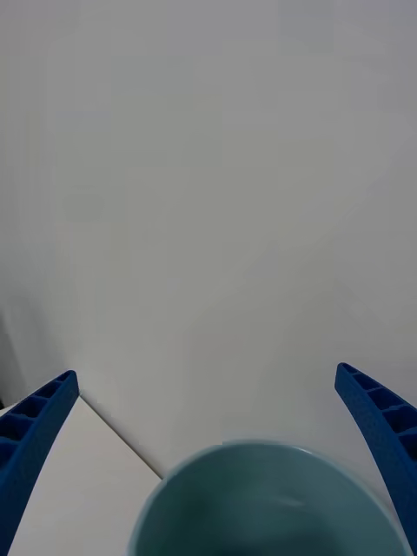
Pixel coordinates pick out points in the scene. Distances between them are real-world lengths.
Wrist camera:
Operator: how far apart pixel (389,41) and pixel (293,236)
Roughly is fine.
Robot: 12 centimeters
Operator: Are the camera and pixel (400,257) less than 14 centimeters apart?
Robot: no
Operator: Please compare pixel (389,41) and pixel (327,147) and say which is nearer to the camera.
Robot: pixel (389,41)
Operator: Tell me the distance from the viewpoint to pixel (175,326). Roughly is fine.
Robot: 38 centimeters
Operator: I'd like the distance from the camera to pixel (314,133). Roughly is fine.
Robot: 21 centimeters
